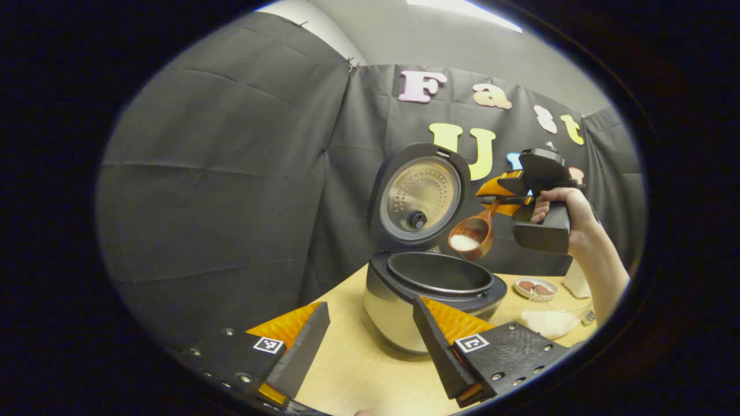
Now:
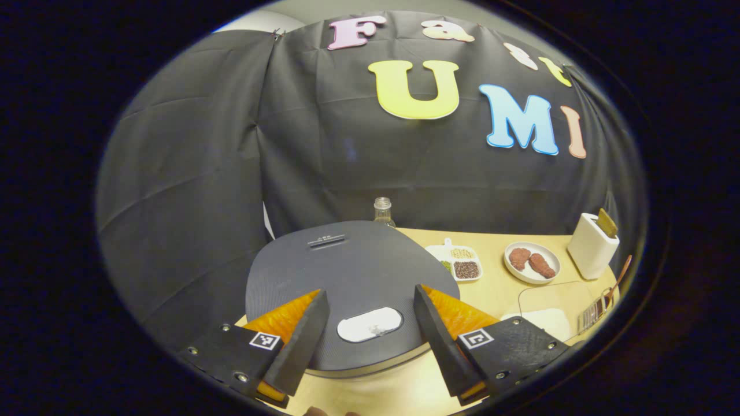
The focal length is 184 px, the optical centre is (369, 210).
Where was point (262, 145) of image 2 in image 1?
[326, 171]
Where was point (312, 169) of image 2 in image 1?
[366, 203]
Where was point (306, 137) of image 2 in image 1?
[369, 175]
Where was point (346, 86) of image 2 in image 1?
[410, 142]
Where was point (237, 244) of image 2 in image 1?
[279, 250]
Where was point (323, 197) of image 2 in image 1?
[369, 229]
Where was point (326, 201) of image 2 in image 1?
[371, 233]
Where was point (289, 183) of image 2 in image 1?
[342, 210]
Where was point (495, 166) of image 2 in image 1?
[509, 220]
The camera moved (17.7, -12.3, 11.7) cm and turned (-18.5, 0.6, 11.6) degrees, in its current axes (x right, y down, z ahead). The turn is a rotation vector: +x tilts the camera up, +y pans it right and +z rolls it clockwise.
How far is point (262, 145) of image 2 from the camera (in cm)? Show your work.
Match in image 1: (326, 171)
Lens distortion: too large to triangulate
Depth by eye ~ 67.7 cm
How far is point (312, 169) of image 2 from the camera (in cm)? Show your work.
Match in image 1: (366, 203)
Lens distortion: too large to triangulate
Depth by eye ~ 72.6 cm
